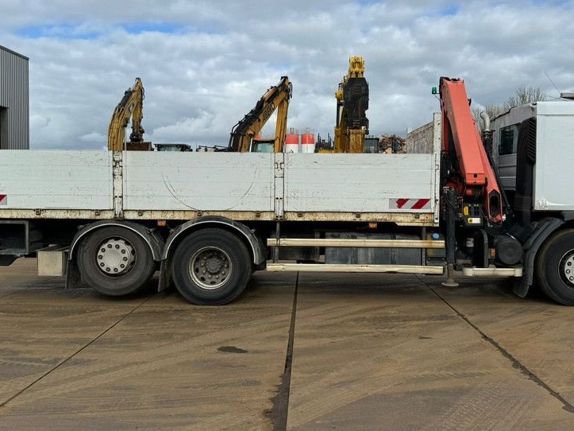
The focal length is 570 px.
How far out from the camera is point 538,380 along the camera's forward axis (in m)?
4.81

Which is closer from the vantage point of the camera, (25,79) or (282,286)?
(282,286)

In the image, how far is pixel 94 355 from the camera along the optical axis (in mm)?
5703

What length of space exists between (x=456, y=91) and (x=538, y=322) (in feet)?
11.0

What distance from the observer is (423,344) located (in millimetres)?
5917

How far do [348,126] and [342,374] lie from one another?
635cm

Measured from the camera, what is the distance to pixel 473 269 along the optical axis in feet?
25.2

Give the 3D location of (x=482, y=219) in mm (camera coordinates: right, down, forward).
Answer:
(2677, 49, 7743)

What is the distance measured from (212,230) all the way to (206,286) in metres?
0.77

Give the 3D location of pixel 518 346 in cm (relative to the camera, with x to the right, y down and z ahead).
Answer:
(238, 134, 584)

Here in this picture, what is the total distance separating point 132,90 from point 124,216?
3.97 m

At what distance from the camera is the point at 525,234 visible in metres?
7.78

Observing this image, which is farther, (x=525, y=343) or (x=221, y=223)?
(x=221, y=223)

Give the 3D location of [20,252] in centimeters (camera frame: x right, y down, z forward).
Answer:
(-366, 50, 810)

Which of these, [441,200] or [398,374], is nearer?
[398,374]

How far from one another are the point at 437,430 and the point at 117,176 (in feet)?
17.7

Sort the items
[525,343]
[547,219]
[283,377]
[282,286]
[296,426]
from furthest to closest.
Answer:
[282,286], [547,219], [525,343], [283,377], [296,426]

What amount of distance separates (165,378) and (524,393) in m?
2.96

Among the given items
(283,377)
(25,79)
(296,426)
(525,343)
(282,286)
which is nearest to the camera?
(296,426)

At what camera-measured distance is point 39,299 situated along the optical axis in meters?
8.44

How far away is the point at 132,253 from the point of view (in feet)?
26.1

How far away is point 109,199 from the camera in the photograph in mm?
7753

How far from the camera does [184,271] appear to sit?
780 cm
